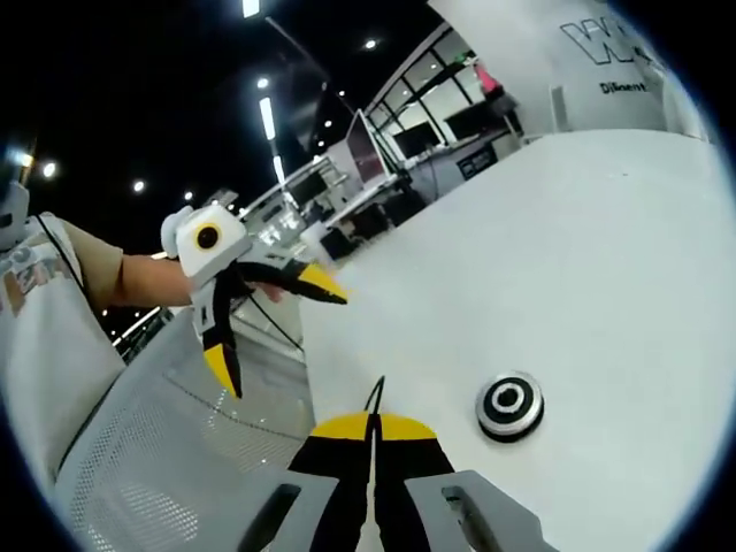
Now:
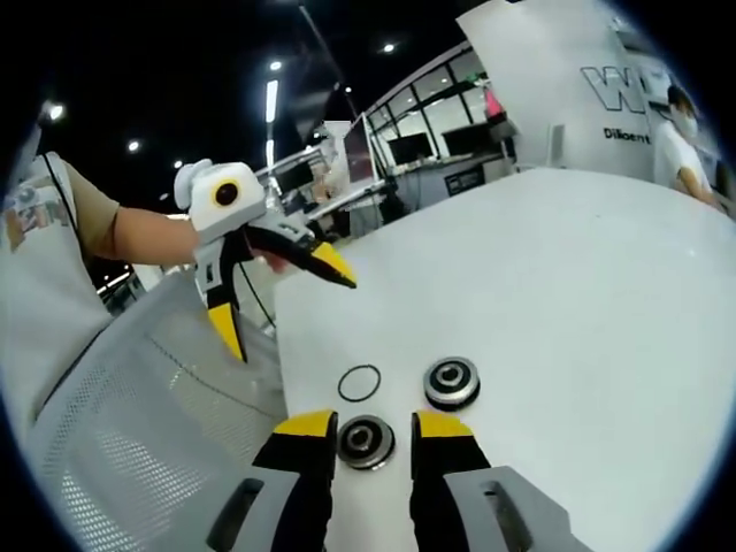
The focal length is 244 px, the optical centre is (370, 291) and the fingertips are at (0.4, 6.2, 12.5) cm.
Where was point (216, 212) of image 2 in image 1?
[202, 256]
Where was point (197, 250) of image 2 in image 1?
[192, 293]
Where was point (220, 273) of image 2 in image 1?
[213, 314]
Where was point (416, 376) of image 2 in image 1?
[463, 403]
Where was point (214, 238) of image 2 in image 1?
[206, 280]
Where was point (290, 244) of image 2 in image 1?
[278, 272]
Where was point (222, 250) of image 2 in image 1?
[214, 290]
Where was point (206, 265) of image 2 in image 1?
[201, 307]
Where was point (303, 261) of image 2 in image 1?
[294, 286]
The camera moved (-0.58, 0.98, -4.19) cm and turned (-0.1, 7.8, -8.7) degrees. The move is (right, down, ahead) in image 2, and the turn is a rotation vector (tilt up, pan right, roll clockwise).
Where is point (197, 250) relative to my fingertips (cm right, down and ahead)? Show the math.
Match in image 1: (192, 293)
Lens distortion: large, but it mostly cancels out here
With the camera's turn undone = (192, 293) rotated by (0.1, -7.8, 8.7) degrees = (137, 260)
Shift in x = 137 - 197 = -60 px
Pixels from centre = 137 - 370 = -233 px
Depth = (focal length × move right - pixels from centre × move ahead) / shift = (244 × (-0.58) - (-233) × (-4.19)) / (-60) = (-141.52 - 976.27) / (-60) = -1117.79 / (-60) = 18.6 cm
Right of the camera ≈ -16.5 cm
Down from the camera ≈ -4.0 cm
Offset = (right, down, depth) - fingertips = (-16.5, -4.0, 18.6) - (0.4, 6.2, 12.5) = (-16.9, -10.2, 6.1) cm
Is that point where the fingertips would close? no
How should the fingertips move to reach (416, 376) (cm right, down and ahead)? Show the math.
Match in image 1: (463, 403)
Lens distortion: too large to triangulate
Estimated depth ≈ 20.2 cm
Right of the camera ≈ 4.0 cm
Down from the camera ≈ 7.4 cm
Offset = (right, down, depth) - fingertips = (4.0, 7.4, 20.2) - (0.4, 6.2, 12.5) = (3.6, 1.2, 7.7) cm
Is that point where the fingertips would close? no
